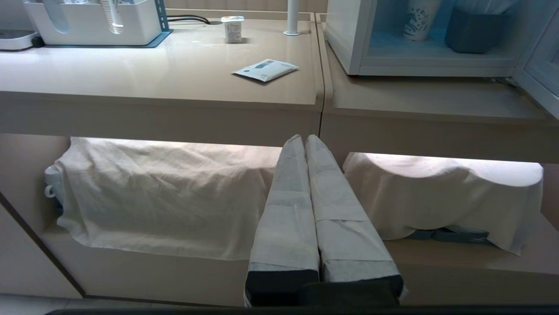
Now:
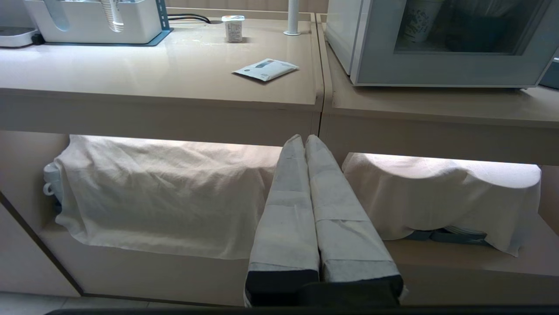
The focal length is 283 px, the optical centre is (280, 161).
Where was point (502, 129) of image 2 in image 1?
[504, 127]
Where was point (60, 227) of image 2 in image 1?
[62, 229]
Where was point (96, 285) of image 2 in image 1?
[98, 286]
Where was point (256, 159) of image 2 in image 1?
[256, 159]
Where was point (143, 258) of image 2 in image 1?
[144, 259]
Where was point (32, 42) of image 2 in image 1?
[32, 44]
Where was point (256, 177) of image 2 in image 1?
[257, 178]
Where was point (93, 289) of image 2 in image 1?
[95, 291]
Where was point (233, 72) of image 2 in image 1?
[233, 73]
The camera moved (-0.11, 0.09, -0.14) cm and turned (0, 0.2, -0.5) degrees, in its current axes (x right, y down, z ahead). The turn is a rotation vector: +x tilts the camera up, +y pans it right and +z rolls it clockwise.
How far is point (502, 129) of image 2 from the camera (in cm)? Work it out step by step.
In image 1: (504, 127)
Lens distortion: small
Corrected for the turn = (504, 127) rotated by (0, -0.2, 0.5) degrees = (503, 129)
Parallax in x = 503 - 502 = 1 px, too small to triangulate
Depth ≈ 51.8 cm
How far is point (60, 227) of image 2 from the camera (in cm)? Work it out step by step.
In image 1: (62, 229)
Lens distortion: small
Corrected for the turn = (62, 229) rotated by (0, -0.2, 0.5) degrees = (60, 227)
Parallax in x = 60 - 60 = 0 px, too small to triangulate
Depth ≈ 88.3 cm
